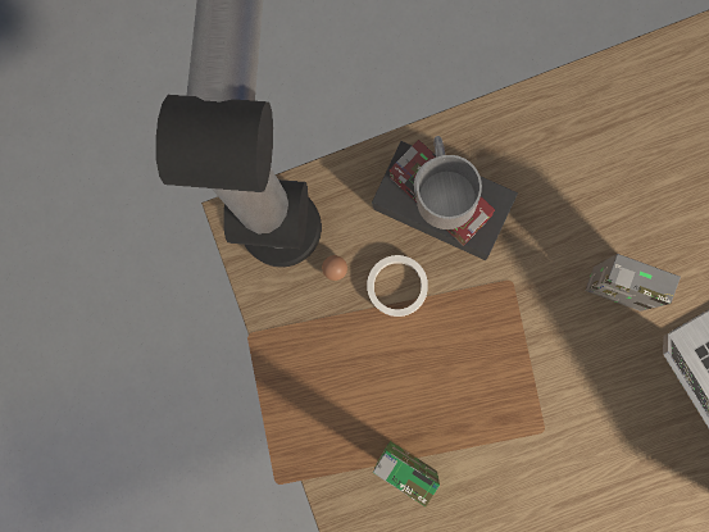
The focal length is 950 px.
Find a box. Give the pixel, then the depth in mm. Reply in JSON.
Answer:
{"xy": [632, 283], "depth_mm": 1324}

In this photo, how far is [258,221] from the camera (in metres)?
1.270

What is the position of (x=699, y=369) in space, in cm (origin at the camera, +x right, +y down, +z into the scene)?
(53.3, 16.1, 147.1)

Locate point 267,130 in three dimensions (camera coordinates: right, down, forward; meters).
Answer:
(-0.095, -0.148, 1.039)

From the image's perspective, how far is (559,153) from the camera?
1533mm

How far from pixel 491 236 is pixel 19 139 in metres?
1.593

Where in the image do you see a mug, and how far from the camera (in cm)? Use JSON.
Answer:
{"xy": [448, 190], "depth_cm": 135.8}

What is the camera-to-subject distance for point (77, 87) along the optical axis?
8.414 ft

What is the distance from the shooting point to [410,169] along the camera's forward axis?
1405mm

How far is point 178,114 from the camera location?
999 mm

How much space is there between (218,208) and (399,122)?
3.394 feet

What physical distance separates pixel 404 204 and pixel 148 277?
3.969ft

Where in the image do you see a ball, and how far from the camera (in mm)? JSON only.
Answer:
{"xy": [335, 267], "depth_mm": 1497}

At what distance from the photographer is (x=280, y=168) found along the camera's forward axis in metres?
2.505

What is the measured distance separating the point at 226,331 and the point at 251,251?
3.247ft

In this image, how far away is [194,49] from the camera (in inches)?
41.51

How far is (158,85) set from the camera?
2550 mm
